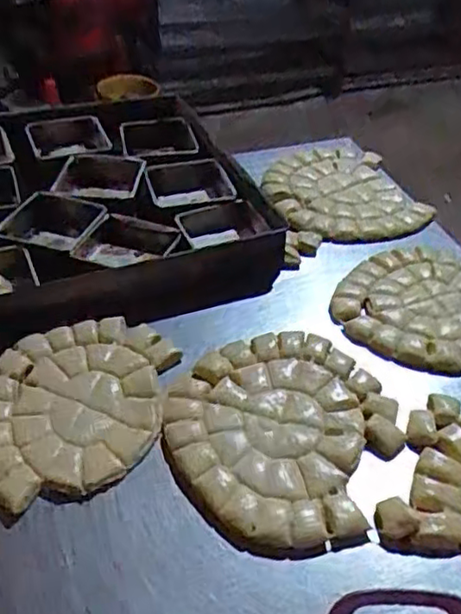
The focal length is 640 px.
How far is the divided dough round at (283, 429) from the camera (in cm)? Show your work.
Opposite edges: (161, 440), (406, 440)
Real span ≈ 25.2 cm
Span in pixels = 406 − 161 = 245 px
Distance = focal length × real span / span in pixels = 640 × 25.2 / 245 = 65.8 cm
